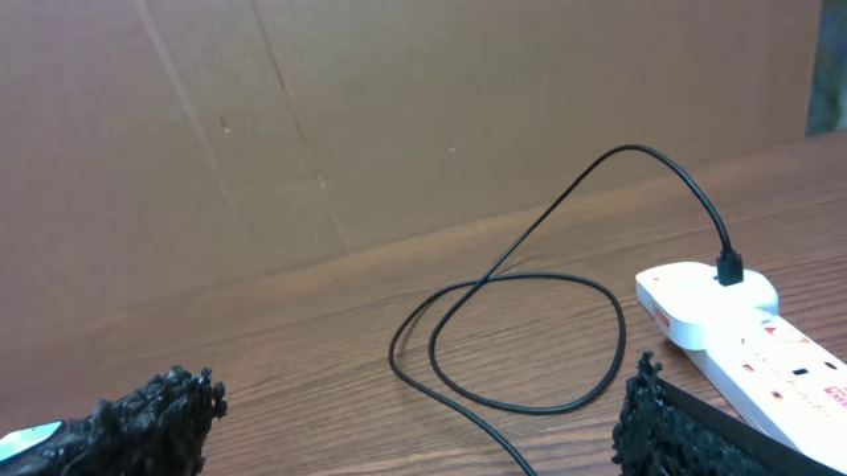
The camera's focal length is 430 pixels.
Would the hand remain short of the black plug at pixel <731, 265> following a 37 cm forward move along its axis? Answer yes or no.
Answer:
no
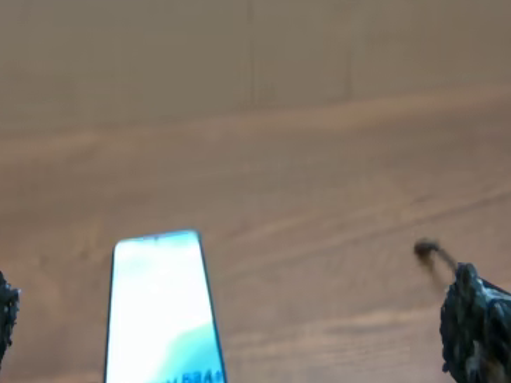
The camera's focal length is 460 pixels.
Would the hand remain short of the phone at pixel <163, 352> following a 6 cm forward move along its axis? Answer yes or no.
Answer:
yes
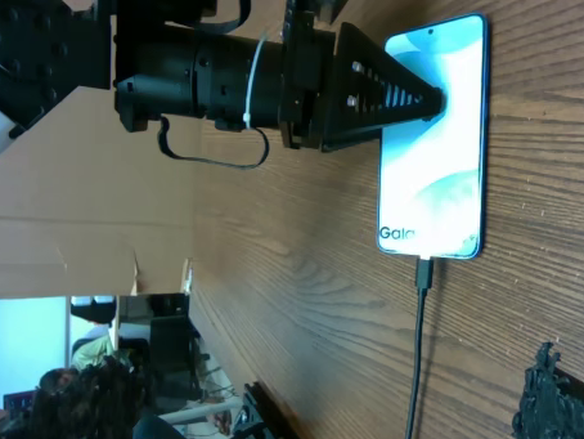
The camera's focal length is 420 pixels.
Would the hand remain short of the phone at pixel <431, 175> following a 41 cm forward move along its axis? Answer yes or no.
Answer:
no
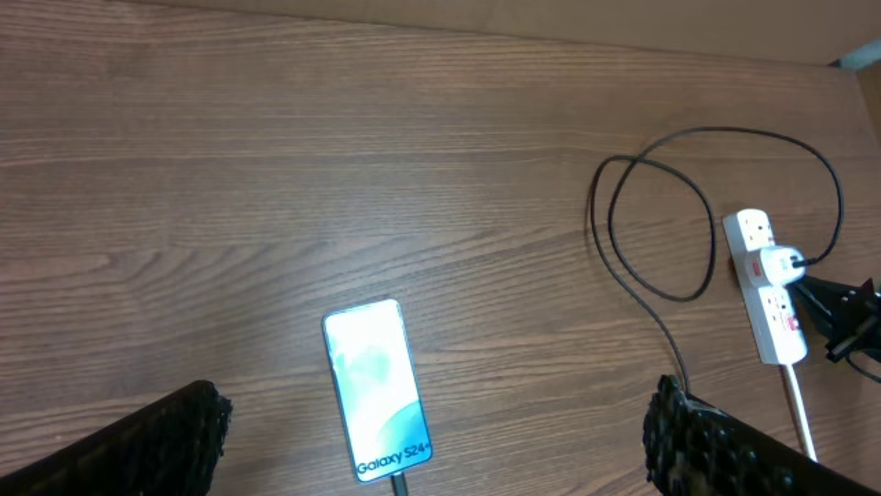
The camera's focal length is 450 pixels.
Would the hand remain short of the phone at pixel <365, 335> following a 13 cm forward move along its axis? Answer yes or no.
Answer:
yes
